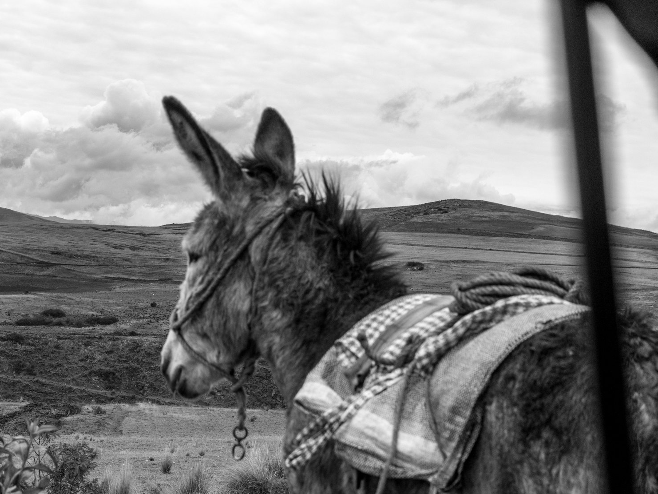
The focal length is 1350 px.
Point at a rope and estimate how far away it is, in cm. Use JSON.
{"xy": [512, 288], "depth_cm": 283.2}
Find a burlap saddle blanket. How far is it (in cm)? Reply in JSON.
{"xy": [414, 379], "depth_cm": 280.3}
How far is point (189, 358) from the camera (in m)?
3.485
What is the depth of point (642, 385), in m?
2.526
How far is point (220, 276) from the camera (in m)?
3.293
